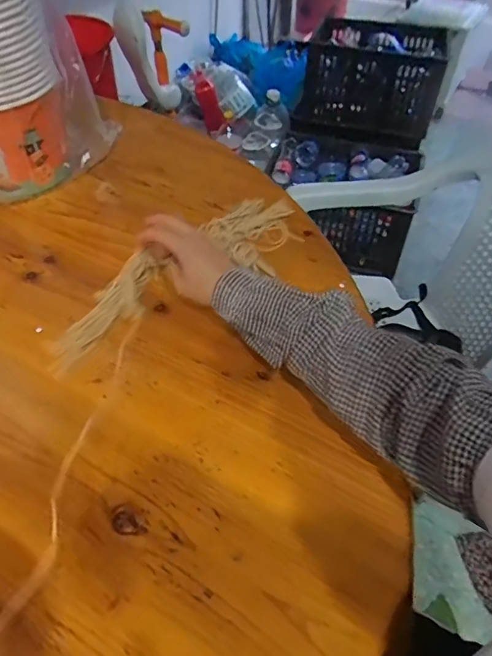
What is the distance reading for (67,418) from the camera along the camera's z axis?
435 mm

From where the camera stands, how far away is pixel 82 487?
39.5 cm

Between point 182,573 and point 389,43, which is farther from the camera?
point 389,43

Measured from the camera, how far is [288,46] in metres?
1.998

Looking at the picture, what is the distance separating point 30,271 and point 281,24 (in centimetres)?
241.5

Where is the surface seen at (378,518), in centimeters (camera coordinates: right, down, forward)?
(10.8, 15.5, 38.0)

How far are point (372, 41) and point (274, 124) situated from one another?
1.312 ft

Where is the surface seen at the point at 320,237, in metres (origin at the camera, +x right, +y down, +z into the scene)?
(0.092, -0.111, 0.575)

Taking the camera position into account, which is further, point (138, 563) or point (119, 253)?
point (119, 253)

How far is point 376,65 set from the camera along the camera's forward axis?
139.4 cm

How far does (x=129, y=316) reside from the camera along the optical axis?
50.2 centimetres

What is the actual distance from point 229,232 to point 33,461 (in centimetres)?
32.5

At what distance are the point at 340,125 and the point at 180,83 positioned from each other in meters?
0.706

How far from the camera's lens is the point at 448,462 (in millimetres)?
323

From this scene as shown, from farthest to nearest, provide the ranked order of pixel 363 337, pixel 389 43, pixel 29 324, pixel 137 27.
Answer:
pixel 389 43, pixel 137 27, pixel 29 324, pixel 363 337

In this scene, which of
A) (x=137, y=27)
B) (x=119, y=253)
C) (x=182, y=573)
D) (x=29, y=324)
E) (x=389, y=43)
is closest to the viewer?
(x=182, y=573)

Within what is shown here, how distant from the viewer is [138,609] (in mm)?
341

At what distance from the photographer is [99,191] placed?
66.7 centimetres

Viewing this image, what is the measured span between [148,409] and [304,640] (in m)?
0.226

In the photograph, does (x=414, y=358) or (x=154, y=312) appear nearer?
(x=414, y=358)

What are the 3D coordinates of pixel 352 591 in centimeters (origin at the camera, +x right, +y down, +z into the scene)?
(7.9, 19.6, 34.6)

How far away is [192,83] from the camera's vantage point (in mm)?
1858

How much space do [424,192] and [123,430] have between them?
0.847 metres
